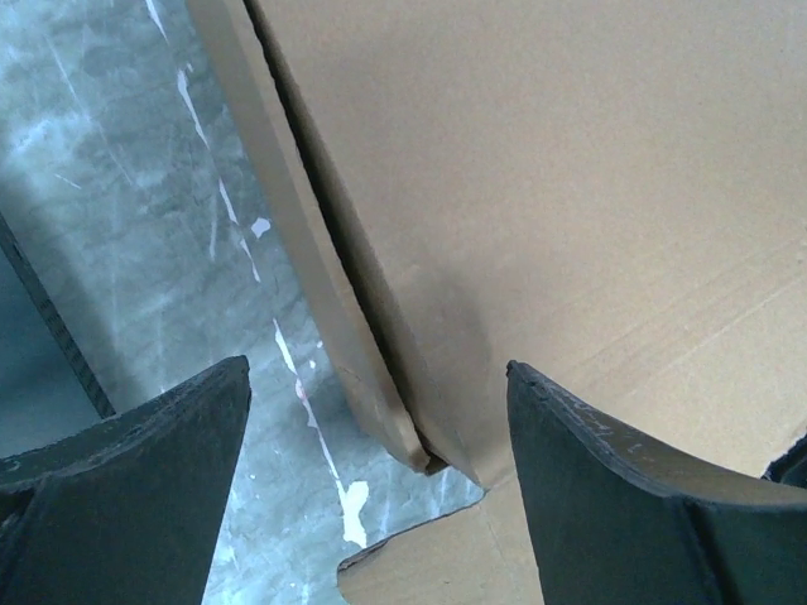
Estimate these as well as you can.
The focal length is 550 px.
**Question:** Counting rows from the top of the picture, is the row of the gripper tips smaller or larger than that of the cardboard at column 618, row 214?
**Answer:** Larger.

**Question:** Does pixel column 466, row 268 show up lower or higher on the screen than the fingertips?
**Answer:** Higher.

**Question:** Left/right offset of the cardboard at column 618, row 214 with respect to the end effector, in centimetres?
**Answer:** Right: 7.9 centimetres.

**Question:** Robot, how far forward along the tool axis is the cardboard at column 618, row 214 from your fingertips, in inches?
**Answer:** 2.3 inches.

